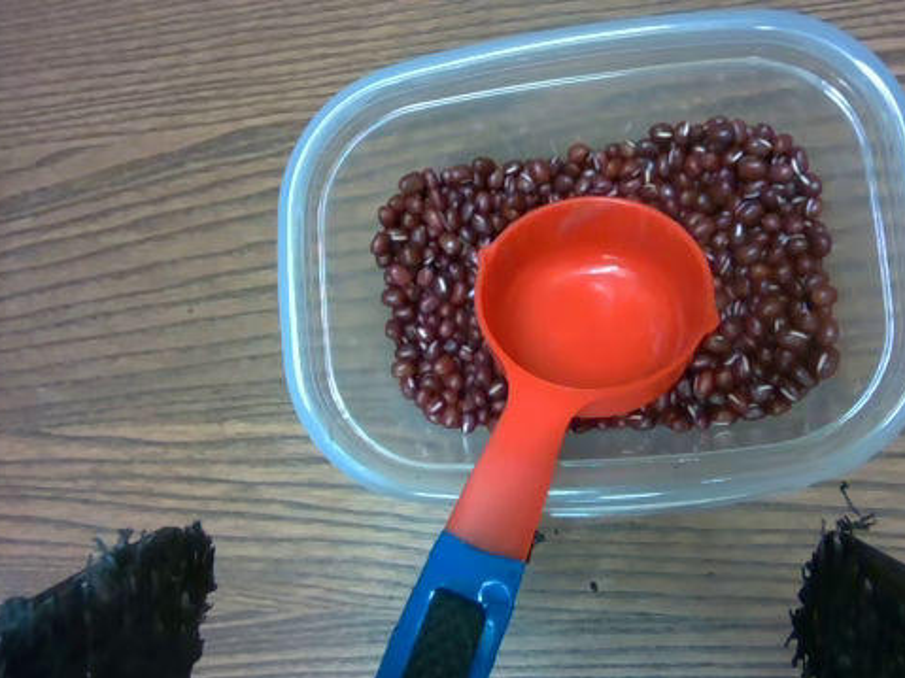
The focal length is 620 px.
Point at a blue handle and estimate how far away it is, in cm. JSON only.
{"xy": [471, 576], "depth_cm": 13.3}
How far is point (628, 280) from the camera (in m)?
0.184
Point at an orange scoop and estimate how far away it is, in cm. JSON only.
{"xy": [597, 310], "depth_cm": 18.2}
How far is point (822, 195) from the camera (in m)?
0.169
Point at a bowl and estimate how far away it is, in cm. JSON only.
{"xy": [509, 97], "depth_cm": 16.2}
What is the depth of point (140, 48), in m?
0.257
